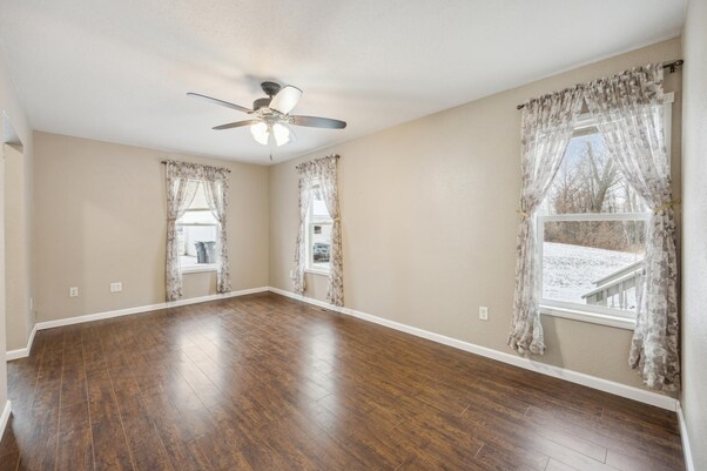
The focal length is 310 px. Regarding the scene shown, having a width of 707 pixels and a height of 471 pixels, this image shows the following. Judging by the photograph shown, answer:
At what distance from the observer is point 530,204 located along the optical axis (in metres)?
2.85

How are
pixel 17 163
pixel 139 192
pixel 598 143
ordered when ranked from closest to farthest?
pixel 598 143
pixel 17 163
pixel 139 192

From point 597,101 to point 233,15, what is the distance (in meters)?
2.73

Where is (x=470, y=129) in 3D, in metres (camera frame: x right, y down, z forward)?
(1.22, -1.11, 3.33)

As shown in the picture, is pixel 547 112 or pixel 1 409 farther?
pixel 547 112

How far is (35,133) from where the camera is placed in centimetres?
399

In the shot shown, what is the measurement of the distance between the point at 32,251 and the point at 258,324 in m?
2.93

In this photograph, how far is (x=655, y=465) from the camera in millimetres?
1796

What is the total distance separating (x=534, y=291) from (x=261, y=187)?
5.16 metres

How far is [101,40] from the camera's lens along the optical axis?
213 cm

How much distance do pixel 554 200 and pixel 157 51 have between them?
3.44 metres

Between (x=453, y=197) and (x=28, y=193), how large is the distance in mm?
4850

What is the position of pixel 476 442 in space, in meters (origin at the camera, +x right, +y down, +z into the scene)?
(0.75, 1.28, 1.95)

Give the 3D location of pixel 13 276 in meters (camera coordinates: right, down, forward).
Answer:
(-3.52, 0.43, 3.14)

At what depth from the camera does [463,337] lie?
3.43 m

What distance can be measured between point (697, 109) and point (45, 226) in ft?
21.0

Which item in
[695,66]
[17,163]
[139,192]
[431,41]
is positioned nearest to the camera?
[695,66]

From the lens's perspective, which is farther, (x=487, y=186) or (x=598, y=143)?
(x=487, y=186)

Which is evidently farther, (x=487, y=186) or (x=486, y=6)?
(x=487, y=186)

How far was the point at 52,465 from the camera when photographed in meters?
1.70

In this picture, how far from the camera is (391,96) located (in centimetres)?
317

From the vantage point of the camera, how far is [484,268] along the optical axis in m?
3.25

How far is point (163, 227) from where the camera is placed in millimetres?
5054
